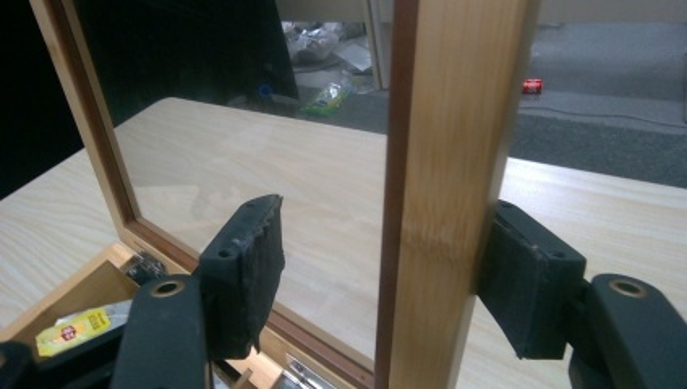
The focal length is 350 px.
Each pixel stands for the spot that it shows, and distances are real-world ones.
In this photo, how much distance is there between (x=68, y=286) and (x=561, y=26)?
7.234ft

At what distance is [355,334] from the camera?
0.419 ft

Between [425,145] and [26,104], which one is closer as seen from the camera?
[425,145]

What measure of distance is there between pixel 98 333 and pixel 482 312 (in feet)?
0.753

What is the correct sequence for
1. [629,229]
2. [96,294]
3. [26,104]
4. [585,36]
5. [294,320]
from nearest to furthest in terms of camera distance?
[294,320], [96,294], [629,229], [26,104], [585,36]

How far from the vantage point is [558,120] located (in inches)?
50.44

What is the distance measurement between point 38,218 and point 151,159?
33.4cm

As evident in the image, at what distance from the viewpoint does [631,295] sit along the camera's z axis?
6.2 cm

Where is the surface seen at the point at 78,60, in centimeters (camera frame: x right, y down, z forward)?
(-13.4, -6.8, 17.8)

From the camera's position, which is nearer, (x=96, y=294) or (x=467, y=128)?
(x=467, y=128)

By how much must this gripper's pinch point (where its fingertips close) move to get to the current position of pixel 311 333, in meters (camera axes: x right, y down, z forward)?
(-0.021, 0.050, 0.030)

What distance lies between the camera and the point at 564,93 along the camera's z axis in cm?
138.0

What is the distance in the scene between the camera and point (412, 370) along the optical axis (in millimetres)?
104

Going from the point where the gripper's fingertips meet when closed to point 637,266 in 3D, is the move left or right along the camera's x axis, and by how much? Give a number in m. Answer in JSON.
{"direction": "right", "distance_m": 0.184}

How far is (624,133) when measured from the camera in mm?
1169

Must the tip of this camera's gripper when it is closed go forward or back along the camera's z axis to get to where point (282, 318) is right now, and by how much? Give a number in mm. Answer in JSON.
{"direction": "forward", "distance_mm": 37}

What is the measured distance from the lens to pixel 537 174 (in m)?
0.303

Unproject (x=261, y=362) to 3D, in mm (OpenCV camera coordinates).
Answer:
(-36, 75, 156)

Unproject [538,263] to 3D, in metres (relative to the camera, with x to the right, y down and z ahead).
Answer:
(0.038, 0.013, 0.068)

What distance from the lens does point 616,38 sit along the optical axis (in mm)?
1583

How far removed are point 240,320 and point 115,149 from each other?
0.173 metres

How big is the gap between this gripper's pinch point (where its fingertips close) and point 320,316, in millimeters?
51

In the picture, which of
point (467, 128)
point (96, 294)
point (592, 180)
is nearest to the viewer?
point (467, 128)

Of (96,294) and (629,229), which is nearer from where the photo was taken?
(96,294)

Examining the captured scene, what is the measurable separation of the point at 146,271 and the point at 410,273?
0.195 metres

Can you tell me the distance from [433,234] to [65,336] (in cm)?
22.4

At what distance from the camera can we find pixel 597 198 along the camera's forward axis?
273mm
